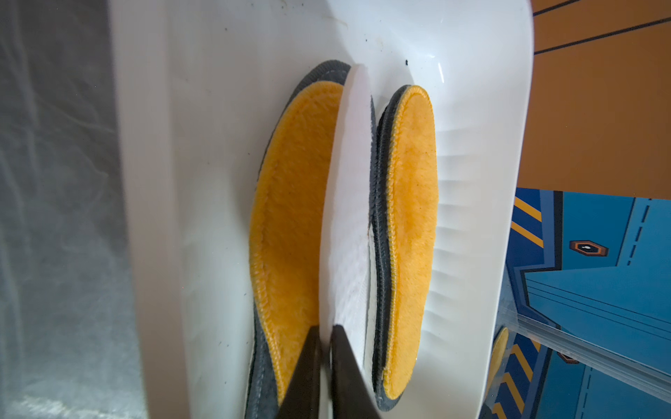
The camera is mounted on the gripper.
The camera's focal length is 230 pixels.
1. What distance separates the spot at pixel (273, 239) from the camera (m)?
The spot at pixel (273, 239) sits about 0.109 meters away.
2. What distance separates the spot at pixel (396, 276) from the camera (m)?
Maybe 0.176 meters.
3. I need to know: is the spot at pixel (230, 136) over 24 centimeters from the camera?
No.
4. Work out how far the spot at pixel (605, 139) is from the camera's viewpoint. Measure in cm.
Roughly 26.1 centimeters.
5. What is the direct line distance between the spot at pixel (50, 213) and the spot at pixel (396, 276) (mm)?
Roughly 182 millimeters.
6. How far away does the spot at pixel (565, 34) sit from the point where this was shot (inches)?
8.6 inches, roughly.
